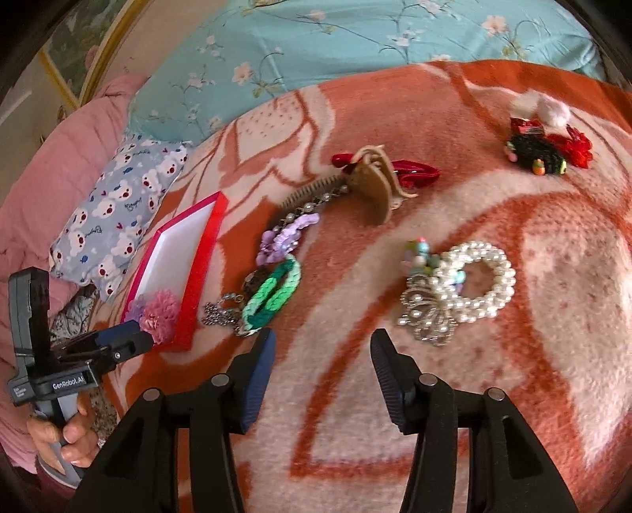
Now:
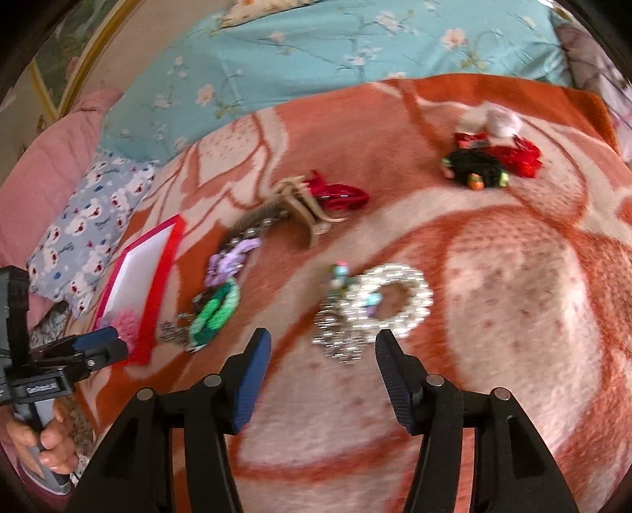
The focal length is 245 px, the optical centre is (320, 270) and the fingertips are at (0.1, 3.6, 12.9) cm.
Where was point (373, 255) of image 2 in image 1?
[450, 233]
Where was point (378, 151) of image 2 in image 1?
[436, 131]
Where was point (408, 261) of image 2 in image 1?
[487, 240]
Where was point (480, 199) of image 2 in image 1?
[543, 184]
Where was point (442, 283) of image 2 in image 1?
[521, 264]
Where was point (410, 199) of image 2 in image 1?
[479, 179]
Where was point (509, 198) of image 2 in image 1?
[568, 186]
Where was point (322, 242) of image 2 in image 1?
[394, 218]
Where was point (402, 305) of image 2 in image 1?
[490, 284]
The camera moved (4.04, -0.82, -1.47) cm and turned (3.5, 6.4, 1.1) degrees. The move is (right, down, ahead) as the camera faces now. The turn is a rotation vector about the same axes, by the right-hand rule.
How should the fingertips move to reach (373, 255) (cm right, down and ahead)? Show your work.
Same point in image 1: (450, 233)
Lens distortion: too large to triangulate
Estimated depth: about 20.3 cm
Right of the camera = (x - centre x) * depth / focal length = (373 - 320) * 20.3 / 245 = 4.4 cm
Down from the camera = (y - centre y) * depth / focal length = (255 - 270) * 20.3 / 245 = -1.2 cm
From the fingertips = (right, down, depth) - fingertips = (4.4, -1.2, 20.3) - (0.1, 3.6, 12.9) = (4.3, -4.8, 7.4) cm
Between the fingers? no
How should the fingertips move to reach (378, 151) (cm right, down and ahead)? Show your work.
Same point in image 1: (436, 131)
Lens distortion: too large to triangulate
Estimated depth: about 28.8 cm
Right of the camera: about 7.6 cm
Down from the camera: about -15.7 cm
From the fingertips = (right, down, depth) - fingertips = (7.6, -15.7, 28.8) - (0.1, 3.6, 12.9) = (7.5, -19.3, 15.9) cm
Between the fingers? no
